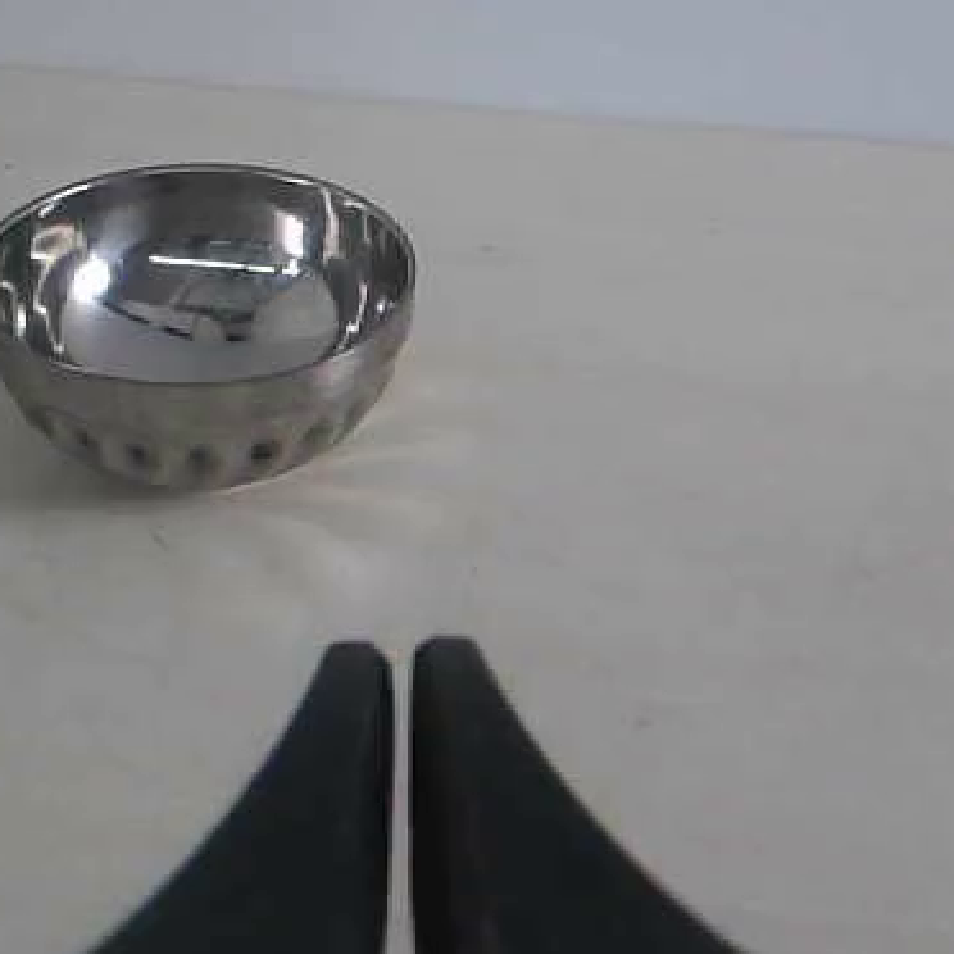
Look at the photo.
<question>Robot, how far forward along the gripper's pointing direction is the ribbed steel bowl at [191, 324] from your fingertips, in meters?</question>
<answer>0.309</answer>
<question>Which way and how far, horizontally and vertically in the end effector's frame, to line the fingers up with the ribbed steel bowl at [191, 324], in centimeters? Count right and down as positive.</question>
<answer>[-7.1, 5.7]</answer>
